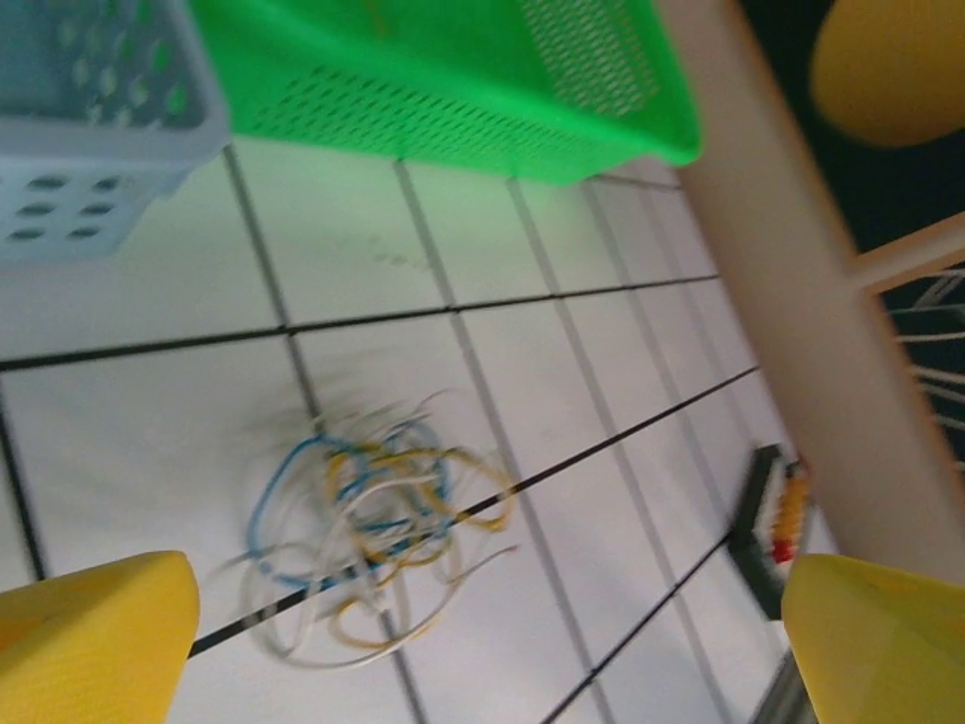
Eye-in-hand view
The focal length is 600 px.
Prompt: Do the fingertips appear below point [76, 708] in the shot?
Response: no

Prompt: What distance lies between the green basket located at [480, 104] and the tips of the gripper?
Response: roughly 20.0 centimeters

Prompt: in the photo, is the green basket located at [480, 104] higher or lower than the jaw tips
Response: higher

